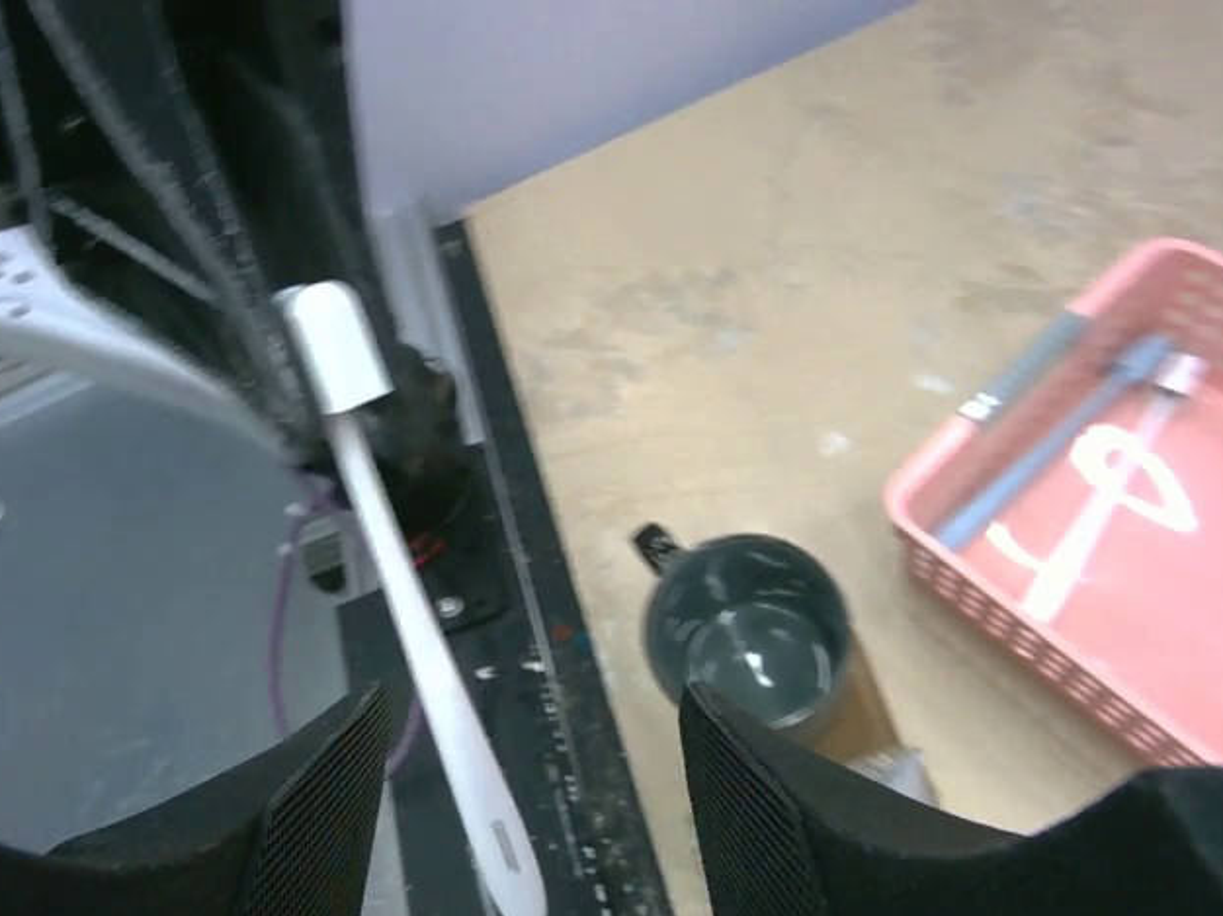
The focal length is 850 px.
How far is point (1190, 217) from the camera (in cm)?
51.3
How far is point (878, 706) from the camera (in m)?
0.425
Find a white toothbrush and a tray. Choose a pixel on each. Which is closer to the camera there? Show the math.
White toothbrush: pixel (323, 311), depth ≈ 17.4 cm
Tray: pixel (1198, 643), depth ≈ 41.1 cm
Comparison: 17.4 < 41.1
Closer to the camera: white toothbrush
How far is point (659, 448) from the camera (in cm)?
55.9
